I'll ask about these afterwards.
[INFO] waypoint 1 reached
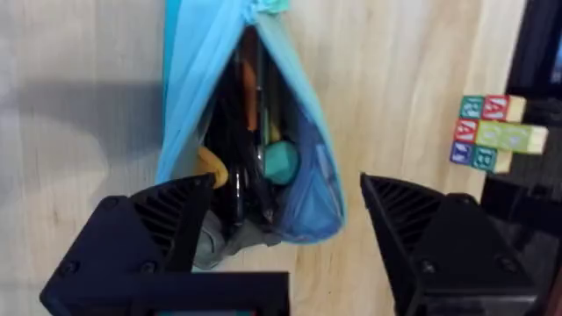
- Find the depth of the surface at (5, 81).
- 21.0 centimetres.
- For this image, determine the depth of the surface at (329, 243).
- Looks like 36.7 centimetres.
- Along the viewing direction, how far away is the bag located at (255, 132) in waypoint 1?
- 25.6 centimetres or so.
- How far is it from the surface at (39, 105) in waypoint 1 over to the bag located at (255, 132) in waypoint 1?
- ~15.0 centimetres
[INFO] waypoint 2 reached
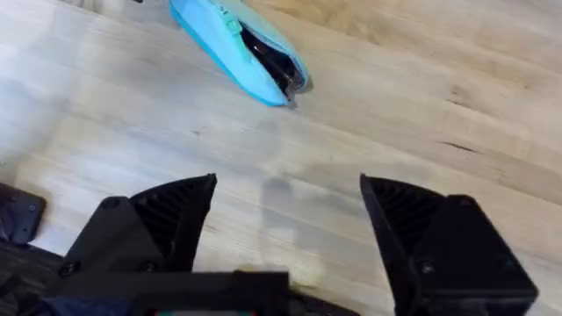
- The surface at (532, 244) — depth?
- Maybe 46.7 centimetres.
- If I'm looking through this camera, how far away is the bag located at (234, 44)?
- It's 38.8 centimetres away.
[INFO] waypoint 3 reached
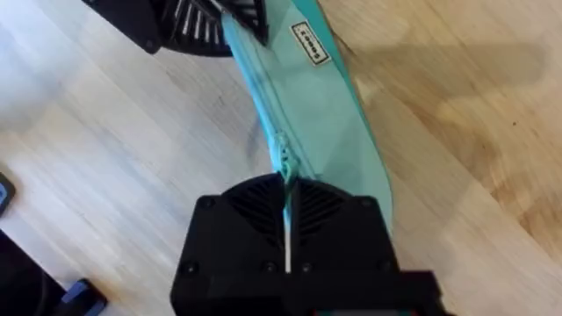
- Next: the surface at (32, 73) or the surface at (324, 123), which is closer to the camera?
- The surface at (324, 123).
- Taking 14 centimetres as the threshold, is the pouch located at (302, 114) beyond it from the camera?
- Yes
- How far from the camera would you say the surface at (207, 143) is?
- The depth is 31.9 centimetres.
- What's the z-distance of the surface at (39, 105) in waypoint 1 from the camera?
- The surface at (39, 105) in waypoint 1 sits about 22.1 centimetres away.
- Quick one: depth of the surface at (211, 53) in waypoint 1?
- Its depth is about 19.0 centimetres.
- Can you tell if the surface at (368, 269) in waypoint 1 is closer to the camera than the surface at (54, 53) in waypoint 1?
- No
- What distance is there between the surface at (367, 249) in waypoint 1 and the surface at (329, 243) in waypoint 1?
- Estimated: 6.1 centimetres.
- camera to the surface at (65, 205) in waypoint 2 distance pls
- I'd estimate 48.2 centimetres.
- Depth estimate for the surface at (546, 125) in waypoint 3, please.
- That's 25.6 centimetres.
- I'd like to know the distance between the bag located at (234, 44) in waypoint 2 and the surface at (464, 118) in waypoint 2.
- It comes to 34.6 centimetres.
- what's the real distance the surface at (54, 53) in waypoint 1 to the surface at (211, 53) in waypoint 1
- Roughly 11.6 centimetres in a straight line.
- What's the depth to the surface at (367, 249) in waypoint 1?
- Around 39.7 centimetres.
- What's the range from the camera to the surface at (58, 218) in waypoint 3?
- I'd say 38.3 centimetres.
